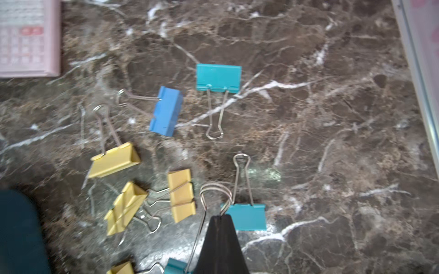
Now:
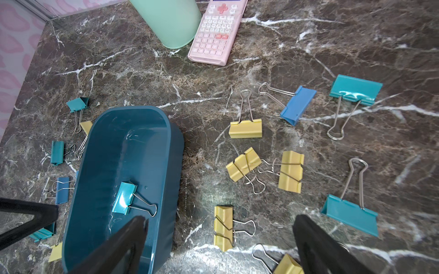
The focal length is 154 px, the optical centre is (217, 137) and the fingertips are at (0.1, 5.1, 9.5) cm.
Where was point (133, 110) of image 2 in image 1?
out of view
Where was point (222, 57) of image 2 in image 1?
[44, 65]
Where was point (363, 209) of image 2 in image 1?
[253, 205]
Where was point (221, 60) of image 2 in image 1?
[45, 69]
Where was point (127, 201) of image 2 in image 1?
out of view
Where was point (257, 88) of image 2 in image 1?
[115, 99]
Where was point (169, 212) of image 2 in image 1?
out of view
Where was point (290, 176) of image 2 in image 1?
[178, 204]
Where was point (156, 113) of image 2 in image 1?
out of view
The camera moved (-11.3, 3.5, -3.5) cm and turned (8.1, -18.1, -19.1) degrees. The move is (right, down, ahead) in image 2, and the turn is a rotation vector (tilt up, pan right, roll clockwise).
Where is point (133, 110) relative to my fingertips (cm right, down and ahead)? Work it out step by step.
Same point in image 1: out of view, so can't triangulate
Depth ≈ 25.2 cm
Right of the camera ≈ -13.8 cm
Down from the camera ≈ -4.2 cm
Offset = (right, down, depth) - fingertips = (-13.8, -4.2, 25.2) - (0.1, 5.1, 9.5) = (-13.9, -9.3, 15.7) cm
Between the fingers? no
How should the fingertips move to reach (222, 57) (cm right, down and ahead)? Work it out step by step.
Same point in image 1: (44, 65)
Lens distortion: small
Corrected for the turn = (44, 65) rotated by (-8.1, 18.1, 19.1) degrees = (152, 70)
Disparity in x = 152 - 222 = -70 px
Pixels from centre = 152 - 217 = -65 px
Depth = (focal length * move right - pixels from centre * move ahead) / disparity = (154 * (-11.3) - (-65) * (-3.5)) / (-70) = (-1740.2 - 227.5) / (-70) = -1967.7 / (-70) = 28.1 cm
Right of the camera ≈ 0.8 cm
Down from the camera ≈ -13.6 cm
Offset = (right, down, depth) - fingertips = (0.8, -13.6, 28.1) - (0.1, 5.1, 9.5) = (0.7, -18.7, 18.6) cm
Between the fingers? no
